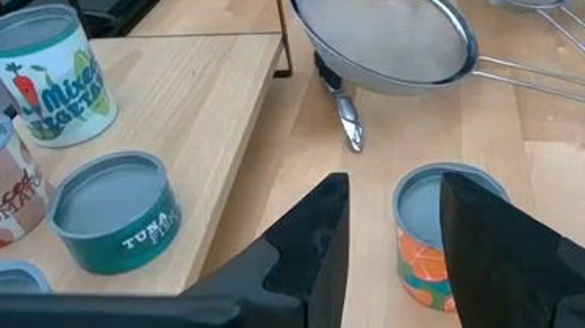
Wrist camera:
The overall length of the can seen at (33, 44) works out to 4.0 inches.
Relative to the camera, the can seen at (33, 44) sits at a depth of 12.7 inches.
